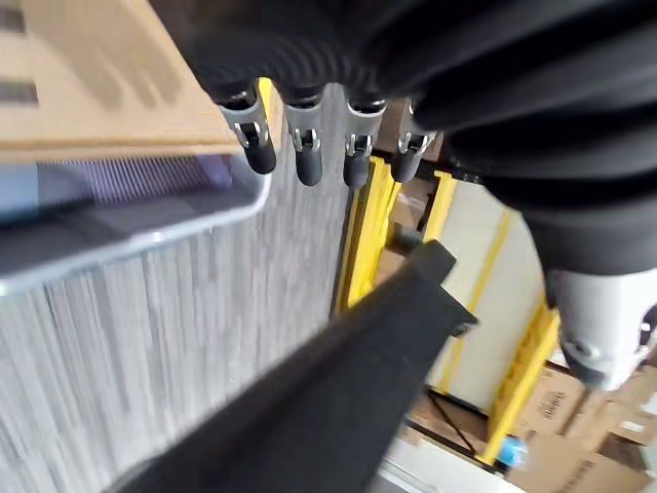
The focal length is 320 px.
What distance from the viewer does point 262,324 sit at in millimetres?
1606

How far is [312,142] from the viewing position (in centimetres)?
14.3

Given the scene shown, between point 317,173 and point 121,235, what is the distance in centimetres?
25.3

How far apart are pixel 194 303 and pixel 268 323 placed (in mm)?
575

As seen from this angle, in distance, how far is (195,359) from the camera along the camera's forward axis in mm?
1229

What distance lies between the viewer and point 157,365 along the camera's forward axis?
106.3 cm

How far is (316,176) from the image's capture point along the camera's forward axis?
165 mm

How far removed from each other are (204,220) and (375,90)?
0.373 metres

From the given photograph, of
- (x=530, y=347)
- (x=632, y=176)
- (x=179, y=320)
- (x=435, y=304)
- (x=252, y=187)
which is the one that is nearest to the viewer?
(x=632, y=176)

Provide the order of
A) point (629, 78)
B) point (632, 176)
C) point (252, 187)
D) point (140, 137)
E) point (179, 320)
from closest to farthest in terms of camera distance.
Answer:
point (629, 78), point (632, 176), point (140, 137), point (252, 187), point (179, 320)

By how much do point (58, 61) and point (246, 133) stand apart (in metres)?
0.159

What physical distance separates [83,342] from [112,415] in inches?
11.48

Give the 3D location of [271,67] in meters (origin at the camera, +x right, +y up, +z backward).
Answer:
(-0.014, 0.046, -0.074)

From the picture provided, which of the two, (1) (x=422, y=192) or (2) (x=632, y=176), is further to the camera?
(1) (x=422, y=192)

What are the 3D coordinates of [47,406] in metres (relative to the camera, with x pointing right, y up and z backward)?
(-0.691, -0.340, -0.776)

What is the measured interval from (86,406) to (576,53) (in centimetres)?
116.4

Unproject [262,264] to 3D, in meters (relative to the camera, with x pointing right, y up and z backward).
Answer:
(-0.316, 0.007, -1.432)

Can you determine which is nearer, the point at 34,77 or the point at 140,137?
the point at 34,77

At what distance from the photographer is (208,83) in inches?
3.33

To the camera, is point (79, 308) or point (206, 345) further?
point (206, 345)

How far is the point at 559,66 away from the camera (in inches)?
1.85

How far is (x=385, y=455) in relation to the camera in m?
0.113

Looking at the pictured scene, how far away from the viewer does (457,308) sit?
178 millimetres
